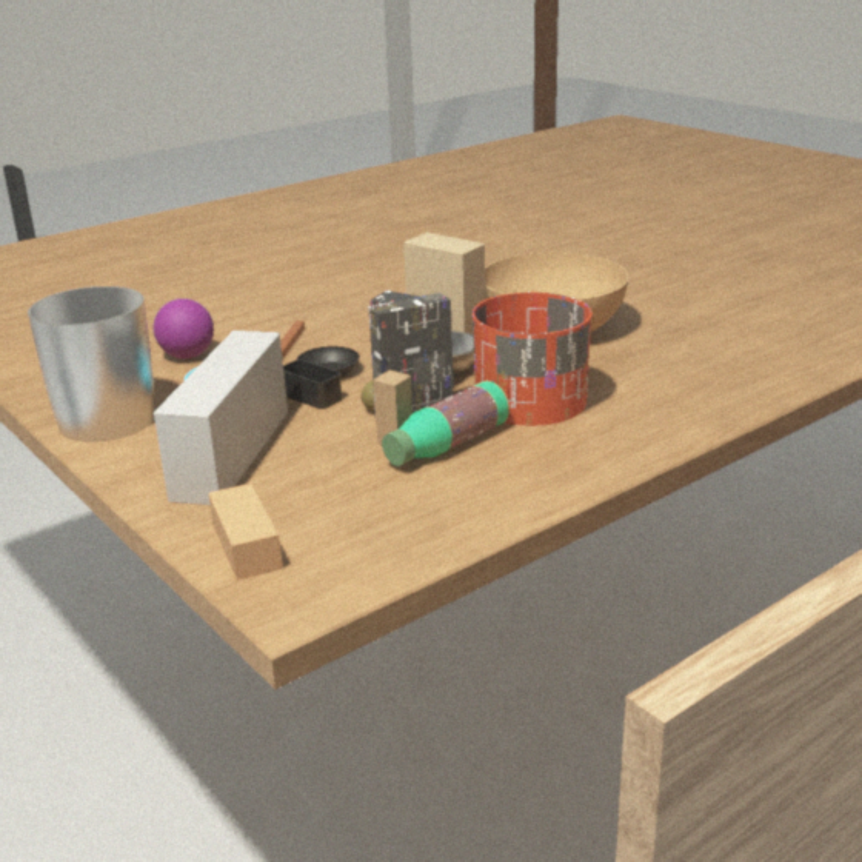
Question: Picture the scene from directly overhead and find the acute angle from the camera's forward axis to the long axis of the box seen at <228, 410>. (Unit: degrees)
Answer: roughly 13 degrees

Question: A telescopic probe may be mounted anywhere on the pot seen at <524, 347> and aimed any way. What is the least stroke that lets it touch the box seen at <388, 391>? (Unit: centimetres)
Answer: roughly 8 centimeters

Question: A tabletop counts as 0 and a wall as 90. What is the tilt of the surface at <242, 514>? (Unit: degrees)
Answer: roughly 0 degrees

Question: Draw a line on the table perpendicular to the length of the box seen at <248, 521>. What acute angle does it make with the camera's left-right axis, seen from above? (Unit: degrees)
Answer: roughly 21 degrees

